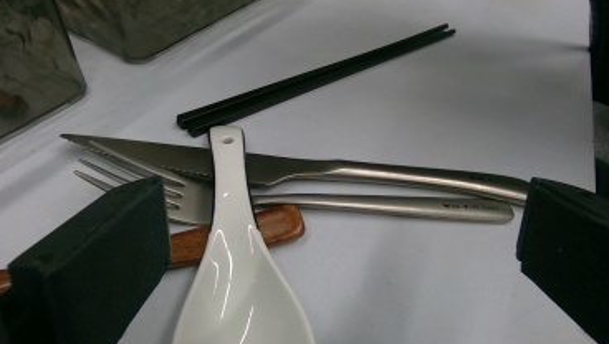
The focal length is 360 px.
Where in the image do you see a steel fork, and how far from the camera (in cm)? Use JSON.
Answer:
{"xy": [292, 204], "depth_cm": 15.9}

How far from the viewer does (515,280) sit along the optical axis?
154 mm

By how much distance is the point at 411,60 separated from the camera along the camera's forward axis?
26.1cm

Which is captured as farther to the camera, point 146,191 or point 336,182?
point 336,182

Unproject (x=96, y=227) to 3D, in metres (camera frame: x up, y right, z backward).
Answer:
(-0.010, -0.036, -0.063)

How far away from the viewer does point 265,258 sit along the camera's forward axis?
13.4 centimetres

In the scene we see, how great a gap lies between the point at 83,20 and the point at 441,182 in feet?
0.726

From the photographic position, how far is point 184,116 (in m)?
0.185

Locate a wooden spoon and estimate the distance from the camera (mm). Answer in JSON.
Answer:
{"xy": [187, 248], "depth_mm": 138}

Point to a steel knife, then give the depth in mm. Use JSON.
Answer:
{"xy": [308, 169], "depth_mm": 171}

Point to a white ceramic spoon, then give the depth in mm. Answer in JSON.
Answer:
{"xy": [237, 272], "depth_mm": 129}

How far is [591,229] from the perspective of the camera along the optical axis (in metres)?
0.065

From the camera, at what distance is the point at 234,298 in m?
0.122

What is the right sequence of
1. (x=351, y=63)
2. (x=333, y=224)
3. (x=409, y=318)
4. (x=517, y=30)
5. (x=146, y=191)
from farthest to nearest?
(x=517, y=30)
(x=351, y=63)
(x=333, y=224)
(x=409, y=318)
(x=146, y=191)

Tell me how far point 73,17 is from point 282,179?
0.545 ft

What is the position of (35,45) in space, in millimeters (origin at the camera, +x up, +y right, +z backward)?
(56, -118, -158)

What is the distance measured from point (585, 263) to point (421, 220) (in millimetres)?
101

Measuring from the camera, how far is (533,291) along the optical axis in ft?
0.495

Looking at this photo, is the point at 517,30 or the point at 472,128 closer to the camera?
the point at 472,128

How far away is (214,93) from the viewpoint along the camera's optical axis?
0.681ft

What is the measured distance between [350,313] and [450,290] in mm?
45
